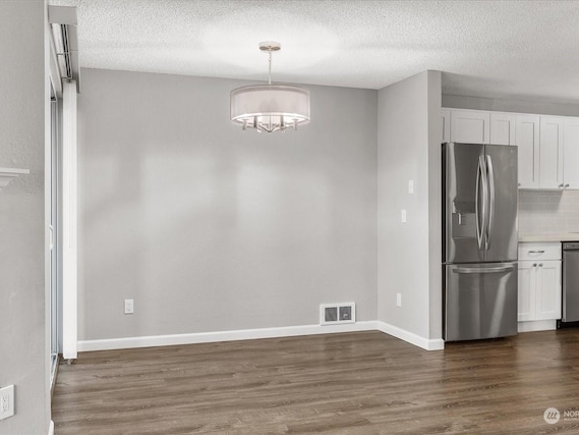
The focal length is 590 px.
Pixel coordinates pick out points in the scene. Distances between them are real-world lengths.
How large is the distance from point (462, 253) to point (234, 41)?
267cm

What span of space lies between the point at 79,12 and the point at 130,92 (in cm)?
156

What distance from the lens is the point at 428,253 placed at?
16.7ft

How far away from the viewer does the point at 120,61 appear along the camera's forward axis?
485 cm

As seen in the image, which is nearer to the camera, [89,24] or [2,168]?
[2,168]

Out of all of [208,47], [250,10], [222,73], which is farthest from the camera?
[222,73]

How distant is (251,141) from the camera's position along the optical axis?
5560mm

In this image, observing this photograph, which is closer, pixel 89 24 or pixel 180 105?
pixel 89 24

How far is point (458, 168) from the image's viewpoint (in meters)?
5.20

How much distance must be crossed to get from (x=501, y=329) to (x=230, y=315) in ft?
8.16

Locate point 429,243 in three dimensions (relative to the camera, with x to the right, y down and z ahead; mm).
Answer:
(1211, 228, 5100)

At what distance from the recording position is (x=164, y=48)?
4.47 metres

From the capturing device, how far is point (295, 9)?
3619 mm

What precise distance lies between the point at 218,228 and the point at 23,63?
289 centimetres

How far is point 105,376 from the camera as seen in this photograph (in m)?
4.31

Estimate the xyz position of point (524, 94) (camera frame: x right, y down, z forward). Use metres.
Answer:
(2.48, -1.30, 6.22)

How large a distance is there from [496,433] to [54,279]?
10.7ft

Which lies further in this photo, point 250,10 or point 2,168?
point 250,10

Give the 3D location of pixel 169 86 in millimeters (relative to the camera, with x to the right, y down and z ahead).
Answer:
(-1069, -1169, 5301)

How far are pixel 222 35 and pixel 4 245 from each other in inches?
85.4

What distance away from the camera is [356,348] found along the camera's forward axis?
5.14 m

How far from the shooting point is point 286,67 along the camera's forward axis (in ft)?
16.6

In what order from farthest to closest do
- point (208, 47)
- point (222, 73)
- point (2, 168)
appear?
point (222, 73)
point (208, 47)
point (2, 168)
